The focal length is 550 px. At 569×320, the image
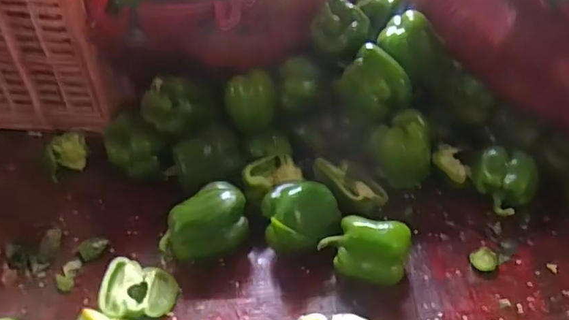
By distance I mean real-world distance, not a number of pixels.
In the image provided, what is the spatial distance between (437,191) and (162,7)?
0.429 metres

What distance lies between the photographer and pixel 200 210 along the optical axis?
0.627m

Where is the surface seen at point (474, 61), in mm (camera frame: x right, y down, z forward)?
(249, -129, 699)

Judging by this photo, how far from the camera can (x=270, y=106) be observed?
2.481 ft

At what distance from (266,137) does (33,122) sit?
1.149 feet

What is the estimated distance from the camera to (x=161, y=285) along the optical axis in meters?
0.611

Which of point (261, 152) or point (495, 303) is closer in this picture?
point (495, 303)

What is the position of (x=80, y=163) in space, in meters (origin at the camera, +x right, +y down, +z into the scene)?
(-0.278, 0.007, 0.797)

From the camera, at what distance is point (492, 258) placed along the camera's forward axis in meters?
0.628

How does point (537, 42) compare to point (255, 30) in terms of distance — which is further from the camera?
point (255, 30)

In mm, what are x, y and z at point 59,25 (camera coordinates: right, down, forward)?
(-292, -175, 782)

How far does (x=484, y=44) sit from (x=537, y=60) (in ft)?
0.254

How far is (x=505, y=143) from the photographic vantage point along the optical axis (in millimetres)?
739

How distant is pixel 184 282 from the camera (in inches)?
24.87

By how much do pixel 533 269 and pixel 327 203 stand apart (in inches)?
10.40

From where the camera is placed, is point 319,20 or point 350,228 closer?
point 350,228

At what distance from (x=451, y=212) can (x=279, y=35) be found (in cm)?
33.0

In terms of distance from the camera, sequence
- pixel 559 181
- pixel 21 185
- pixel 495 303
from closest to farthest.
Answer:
pixel 495 303 → pixel 559 181 → pixel 21 185

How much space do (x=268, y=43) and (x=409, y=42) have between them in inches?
7.47

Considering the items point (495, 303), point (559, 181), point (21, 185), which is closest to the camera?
point (495, 303)

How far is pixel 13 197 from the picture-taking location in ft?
2.491

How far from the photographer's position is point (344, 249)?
586 mm

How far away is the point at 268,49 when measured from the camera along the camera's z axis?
0.763m
